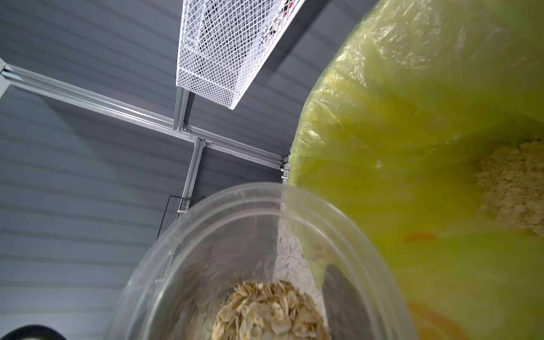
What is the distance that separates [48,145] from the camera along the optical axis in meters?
0.564

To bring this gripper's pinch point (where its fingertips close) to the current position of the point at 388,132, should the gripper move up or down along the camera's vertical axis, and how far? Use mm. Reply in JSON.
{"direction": "up", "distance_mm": 89}

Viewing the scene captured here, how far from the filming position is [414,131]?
22.6 cm

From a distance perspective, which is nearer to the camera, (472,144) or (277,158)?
(472,144)

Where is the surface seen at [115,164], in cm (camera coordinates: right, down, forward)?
(-48.5, -0.9, 62.4)

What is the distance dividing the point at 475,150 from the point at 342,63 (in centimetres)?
22.3

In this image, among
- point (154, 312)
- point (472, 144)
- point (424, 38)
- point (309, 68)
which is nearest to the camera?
point (154, 312)

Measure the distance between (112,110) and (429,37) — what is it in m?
0.802

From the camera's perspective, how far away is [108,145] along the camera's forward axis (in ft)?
2.059

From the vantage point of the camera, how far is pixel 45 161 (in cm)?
55.3

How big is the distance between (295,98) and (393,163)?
31.7 centimetres

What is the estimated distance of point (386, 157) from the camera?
24.3cm

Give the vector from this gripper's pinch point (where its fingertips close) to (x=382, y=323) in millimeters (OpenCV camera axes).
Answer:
(81, 50, 36)

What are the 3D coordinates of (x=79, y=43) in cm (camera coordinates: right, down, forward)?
(-42.7, -26.8, 44.2)

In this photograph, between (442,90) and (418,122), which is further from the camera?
(418,122)

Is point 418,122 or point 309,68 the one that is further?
point 309,68

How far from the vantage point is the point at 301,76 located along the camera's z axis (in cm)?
43.5

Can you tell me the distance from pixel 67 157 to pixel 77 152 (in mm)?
29

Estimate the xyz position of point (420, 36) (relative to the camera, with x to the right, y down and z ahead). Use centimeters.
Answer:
(13.3, -10.3, 16.1)

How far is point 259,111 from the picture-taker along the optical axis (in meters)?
0.575

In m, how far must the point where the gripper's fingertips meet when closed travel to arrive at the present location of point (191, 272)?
0.048

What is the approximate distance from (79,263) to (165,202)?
25.7cm

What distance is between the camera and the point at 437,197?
245 millimetres

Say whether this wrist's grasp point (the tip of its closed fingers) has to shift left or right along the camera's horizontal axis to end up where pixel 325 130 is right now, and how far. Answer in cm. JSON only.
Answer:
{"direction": "right", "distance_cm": 7.2}

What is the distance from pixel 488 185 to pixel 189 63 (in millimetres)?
451

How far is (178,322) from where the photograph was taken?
7.2 cm

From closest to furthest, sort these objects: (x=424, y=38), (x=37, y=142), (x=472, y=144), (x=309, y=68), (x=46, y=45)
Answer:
(x=424, y=38) → (x=472, y=144) → (x=309, y=68) → (x=46, y=45) → (x=37, y=142)
